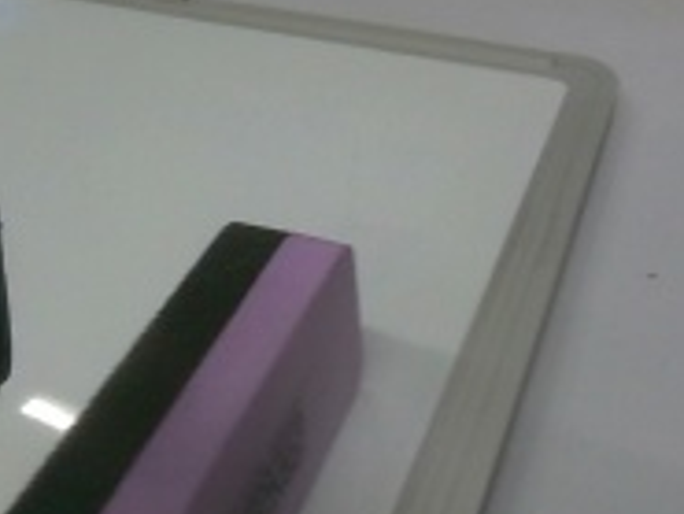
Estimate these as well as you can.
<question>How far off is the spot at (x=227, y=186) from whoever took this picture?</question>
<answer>10 inches</answer>
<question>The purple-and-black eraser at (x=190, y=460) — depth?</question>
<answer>5 inches</answer>
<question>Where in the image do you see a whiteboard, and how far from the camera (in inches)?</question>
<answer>(x=79, y=131), 11 inches</answer>
